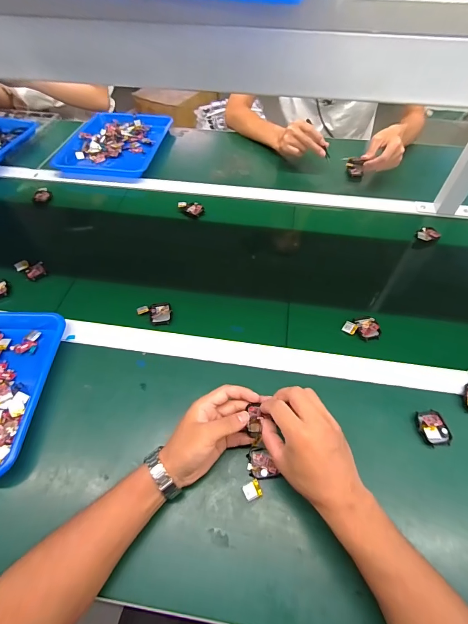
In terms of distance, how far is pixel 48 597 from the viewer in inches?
11.82

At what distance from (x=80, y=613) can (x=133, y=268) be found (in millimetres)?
1124

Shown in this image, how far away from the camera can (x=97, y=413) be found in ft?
1.503

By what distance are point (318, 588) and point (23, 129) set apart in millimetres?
1177

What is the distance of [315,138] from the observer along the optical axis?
0.757 m

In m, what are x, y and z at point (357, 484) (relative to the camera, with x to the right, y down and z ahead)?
(0.126, 0.176, 0.328)

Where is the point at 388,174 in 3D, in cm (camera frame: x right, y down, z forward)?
(44.0, -39.1, 91.4)

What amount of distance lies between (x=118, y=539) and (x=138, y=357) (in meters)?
0.238

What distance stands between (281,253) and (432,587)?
1.104 m

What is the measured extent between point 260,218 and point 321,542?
61.1 cm

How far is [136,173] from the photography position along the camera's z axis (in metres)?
0.798

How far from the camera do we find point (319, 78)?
0.231m

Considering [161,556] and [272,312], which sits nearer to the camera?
[161,556]

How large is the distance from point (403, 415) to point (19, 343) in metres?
0.597

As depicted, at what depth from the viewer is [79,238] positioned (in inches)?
51.06

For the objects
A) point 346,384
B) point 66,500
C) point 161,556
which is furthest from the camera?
point 346,384

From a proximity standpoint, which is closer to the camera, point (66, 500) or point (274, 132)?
point (66, 500)

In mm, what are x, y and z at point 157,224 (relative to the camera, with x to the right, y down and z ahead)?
(-299, -343, 1263)

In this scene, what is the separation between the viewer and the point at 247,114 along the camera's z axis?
895mm

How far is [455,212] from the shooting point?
27.67 inches

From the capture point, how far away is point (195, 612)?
0.338 m

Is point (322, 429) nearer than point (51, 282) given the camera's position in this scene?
Yes

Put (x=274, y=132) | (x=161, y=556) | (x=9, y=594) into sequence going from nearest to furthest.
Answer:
(x=9, y=594), (x=161, y=556), (x=274, y=132)
